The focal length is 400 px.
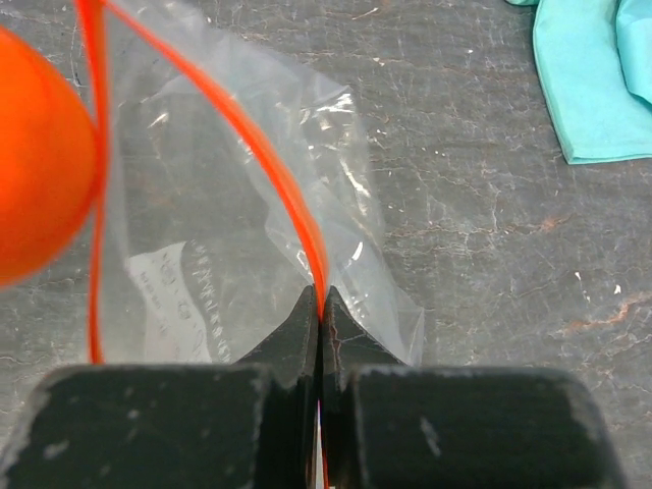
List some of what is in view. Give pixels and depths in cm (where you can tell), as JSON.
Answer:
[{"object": "orange-red zipper", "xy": [276, 173]}, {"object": "orange", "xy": [41, 164], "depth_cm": 10.4}, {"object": "bag", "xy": [205, 234], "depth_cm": 31.9}]

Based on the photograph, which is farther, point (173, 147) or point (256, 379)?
point (173, 147)

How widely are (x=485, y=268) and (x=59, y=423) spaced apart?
0.377 metres

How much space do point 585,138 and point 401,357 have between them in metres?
0.311

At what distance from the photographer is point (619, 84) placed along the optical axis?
453 mm

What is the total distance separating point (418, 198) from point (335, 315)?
0.278 m

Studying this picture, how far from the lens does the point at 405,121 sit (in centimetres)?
38.4

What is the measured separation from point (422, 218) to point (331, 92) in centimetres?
14.6

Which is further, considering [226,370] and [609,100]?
[609,100]

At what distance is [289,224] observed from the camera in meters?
0.338

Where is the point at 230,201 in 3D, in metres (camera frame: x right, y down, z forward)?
(-0.079, -0.037, 0.330)

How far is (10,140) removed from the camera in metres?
0.099

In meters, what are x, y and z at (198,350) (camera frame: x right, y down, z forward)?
(-0.096, 0.079, 0.298)

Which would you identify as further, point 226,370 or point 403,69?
point 403,69

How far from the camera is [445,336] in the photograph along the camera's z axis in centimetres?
34.5

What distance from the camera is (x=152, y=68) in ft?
1.109

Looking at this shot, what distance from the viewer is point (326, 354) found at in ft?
0.293

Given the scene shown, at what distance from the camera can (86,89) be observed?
0.324 meters
